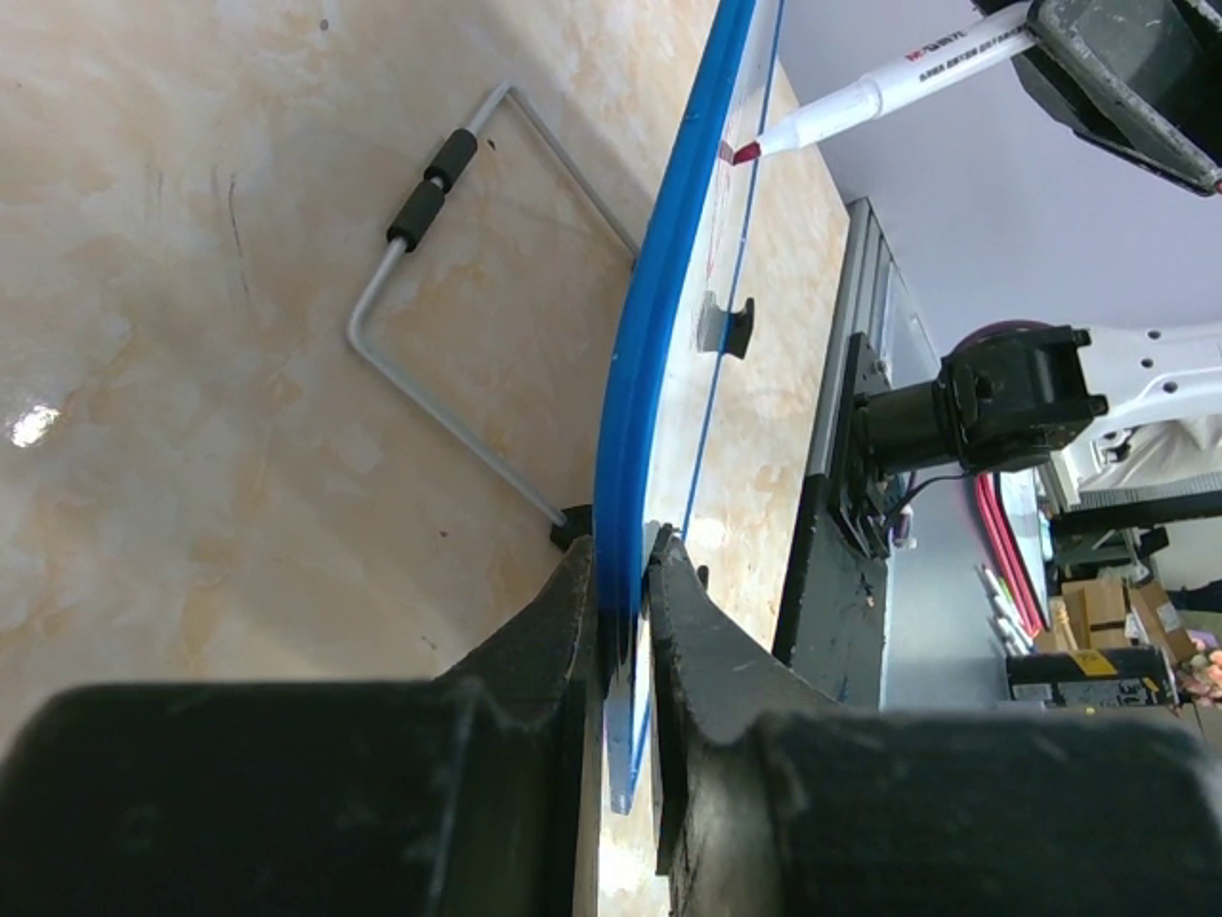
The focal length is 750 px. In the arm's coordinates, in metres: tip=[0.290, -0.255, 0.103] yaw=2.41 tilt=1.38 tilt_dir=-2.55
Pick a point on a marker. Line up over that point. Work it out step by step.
Marker: at (940, 65)
Spot straight below the gripper: (364, 611)
Error right in the image: about 0.031 m
Error up in the image: about 0.112 m
Image right, in the arm's axes = (cos(yaw), sin(yaw)) = (cos(2.41), sin(2.41)) = (-0.744, 0.668)
Image up, in the arm's axes = (-sin(yaw), cos(yaw)) = (-0.668, -0.744)
Move = error right * image right + error up * image up = 0.031 * (-0.744, 0.668) + 0.112 * (-0.668, -0.744) = (-0.098, -0.063) m
New position = tip + move = (0.290, -0.255) + (-0.098, -0.063) = (0.192, -0.318) m
Length of the move = sqrt((-0.098)^2 + (-0.063)^2) = 0.117 m
Lined up already (within 0.02 m)? 0.117 >= 0.02, so no
